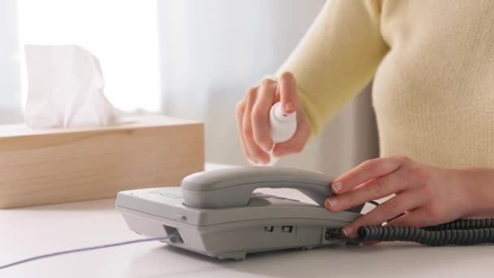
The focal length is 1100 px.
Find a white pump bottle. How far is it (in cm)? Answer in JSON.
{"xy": [279, 128], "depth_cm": 129.5}
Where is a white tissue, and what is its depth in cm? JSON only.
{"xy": [66, 89], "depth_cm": 133.8}
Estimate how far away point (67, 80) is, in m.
1.333
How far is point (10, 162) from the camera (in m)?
1.226
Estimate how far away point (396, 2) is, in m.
1.453
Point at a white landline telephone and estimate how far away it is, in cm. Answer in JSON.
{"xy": [236, 210], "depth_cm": 94.8}
